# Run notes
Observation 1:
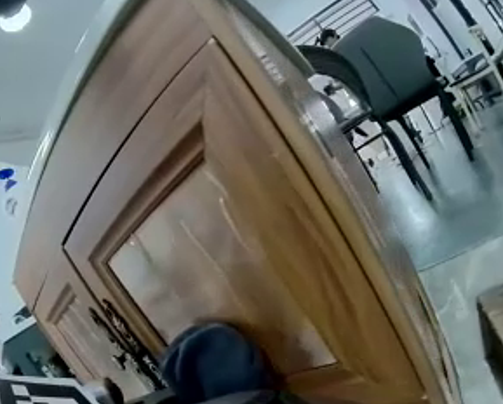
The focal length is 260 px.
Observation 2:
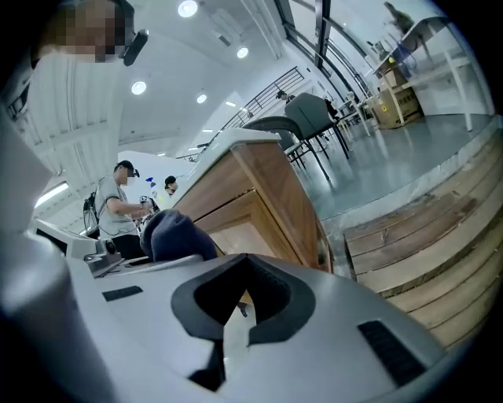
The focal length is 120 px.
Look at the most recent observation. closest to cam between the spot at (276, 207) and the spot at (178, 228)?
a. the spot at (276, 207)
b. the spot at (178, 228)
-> b
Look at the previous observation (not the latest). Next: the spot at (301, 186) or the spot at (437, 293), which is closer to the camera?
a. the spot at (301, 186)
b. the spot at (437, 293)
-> a
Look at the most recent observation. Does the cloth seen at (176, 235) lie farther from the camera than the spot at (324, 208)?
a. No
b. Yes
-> a
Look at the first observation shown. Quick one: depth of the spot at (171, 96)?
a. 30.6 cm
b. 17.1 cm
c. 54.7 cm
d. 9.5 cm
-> b
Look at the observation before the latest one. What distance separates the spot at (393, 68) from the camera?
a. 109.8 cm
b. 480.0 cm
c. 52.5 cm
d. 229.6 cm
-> a
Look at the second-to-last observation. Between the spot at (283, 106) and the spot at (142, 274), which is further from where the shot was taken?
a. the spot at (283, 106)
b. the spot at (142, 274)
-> b
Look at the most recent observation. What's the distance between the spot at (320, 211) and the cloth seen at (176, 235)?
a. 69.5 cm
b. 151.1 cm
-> a
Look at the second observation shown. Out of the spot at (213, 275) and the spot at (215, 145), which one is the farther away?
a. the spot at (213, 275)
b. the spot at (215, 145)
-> b
